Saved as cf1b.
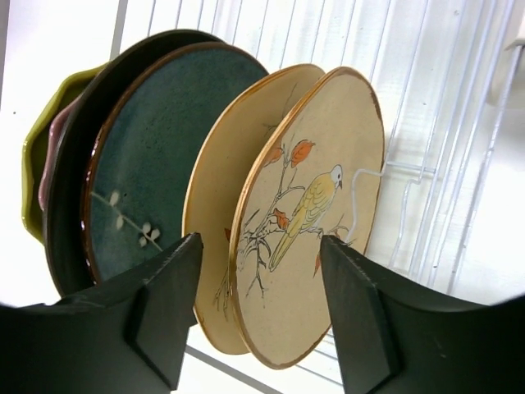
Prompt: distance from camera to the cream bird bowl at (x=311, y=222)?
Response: 204 millimetres

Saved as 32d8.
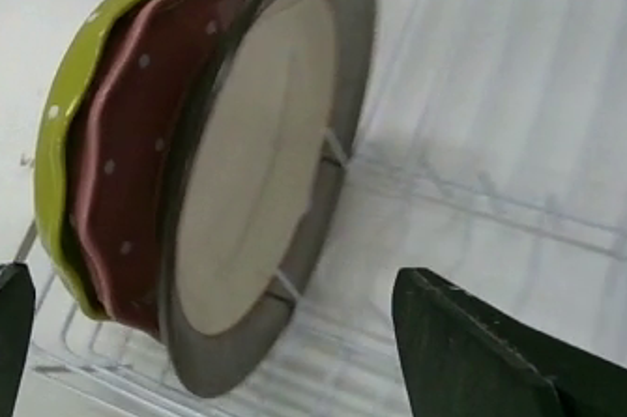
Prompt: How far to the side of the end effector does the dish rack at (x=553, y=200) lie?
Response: right 203 millimetres

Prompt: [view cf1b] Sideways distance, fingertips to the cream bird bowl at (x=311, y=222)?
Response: right 32 millimetres

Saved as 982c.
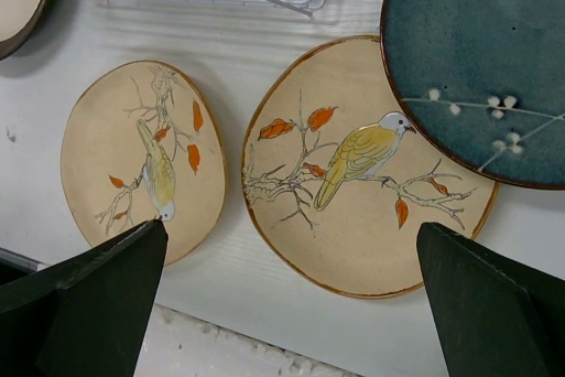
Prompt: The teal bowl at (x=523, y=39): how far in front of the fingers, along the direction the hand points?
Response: 174 millimetres

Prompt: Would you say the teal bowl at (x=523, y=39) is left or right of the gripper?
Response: right

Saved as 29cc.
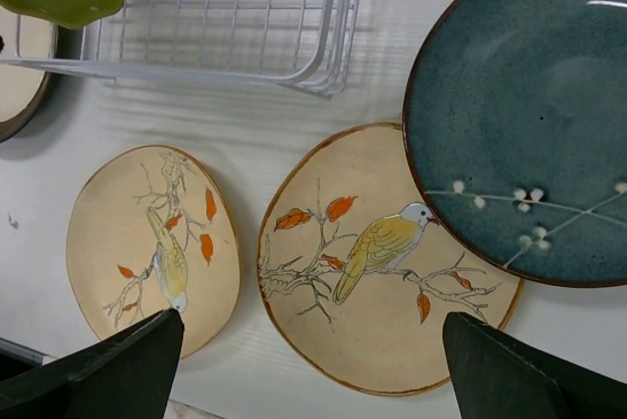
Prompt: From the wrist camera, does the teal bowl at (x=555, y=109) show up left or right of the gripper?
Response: right

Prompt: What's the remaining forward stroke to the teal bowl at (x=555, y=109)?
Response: 179 millimetres

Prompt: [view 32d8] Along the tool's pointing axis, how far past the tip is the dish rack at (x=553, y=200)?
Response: 195 millimetres

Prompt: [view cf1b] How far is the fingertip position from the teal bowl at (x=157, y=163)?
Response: 88 millimetres

